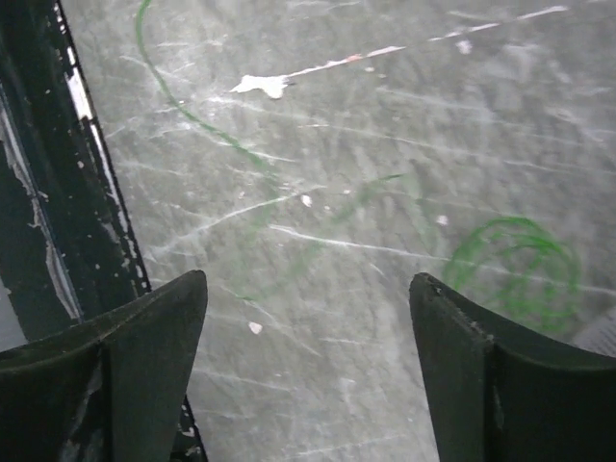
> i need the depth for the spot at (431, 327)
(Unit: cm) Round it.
Close to 12cm.
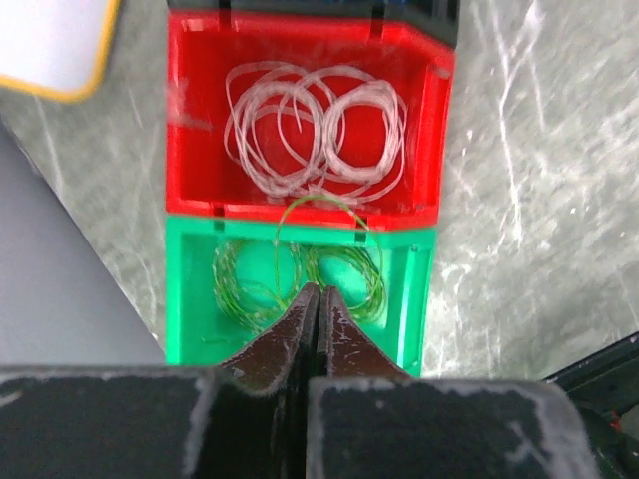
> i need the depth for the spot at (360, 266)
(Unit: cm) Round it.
Close to 35cm.
